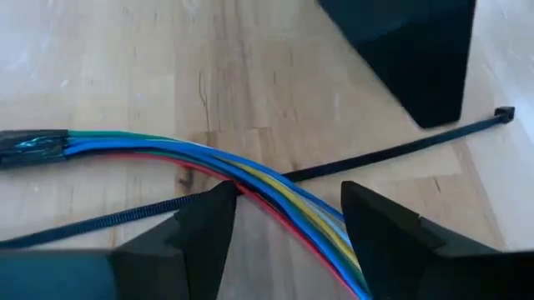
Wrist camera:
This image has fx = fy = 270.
Along the hand's up/down axis, how far is the black ziptie seen at column 400, row 150 from the gripper's pointing line (inches)? Number only. Positive means up.
+0.4

How far is the black ziptie seen at column 400, row 150 in front of your fingers, counting only the direction they point (inches)? Number only.
0.9

Compute the lateral displacement of the black ziptie seen at column 400, row 150 from the center of the fingertips. I need it in inches. Number only. Count right as positive.
+2.1

